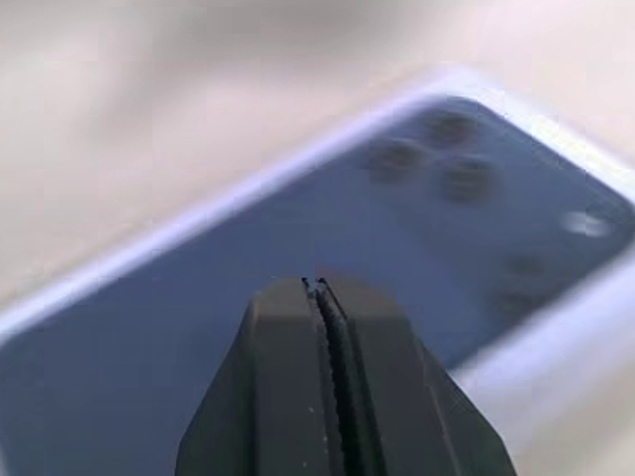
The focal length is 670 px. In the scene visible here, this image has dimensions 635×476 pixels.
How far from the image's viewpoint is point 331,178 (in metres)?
0.171

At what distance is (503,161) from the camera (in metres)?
0.170

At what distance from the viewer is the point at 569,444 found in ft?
0.473

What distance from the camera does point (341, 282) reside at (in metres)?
0.087

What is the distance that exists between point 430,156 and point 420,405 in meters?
0.114

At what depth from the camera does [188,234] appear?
0.543 feet

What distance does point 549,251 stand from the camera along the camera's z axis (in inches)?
6.09

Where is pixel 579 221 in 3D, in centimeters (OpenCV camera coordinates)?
(6.0, -0.4, 15.9)

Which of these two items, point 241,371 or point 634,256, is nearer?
point 241,371

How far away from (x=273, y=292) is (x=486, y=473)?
0.033 meters

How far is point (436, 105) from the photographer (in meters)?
0.184

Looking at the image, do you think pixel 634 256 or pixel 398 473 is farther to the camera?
pixel 634 256

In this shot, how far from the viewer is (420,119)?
0.181 meters

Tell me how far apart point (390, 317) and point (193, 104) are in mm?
148

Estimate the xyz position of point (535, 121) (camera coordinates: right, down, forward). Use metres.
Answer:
(0.056, -0.030, 0.179)

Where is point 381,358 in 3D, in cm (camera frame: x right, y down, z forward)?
(0.7, 1.3, 7.1)

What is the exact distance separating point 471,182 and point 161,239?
78mm

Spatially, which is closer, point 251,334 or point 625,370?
point 251,334

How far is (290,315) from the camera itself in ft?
0.257

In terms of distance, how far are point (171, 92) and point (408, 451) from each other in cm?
17.5
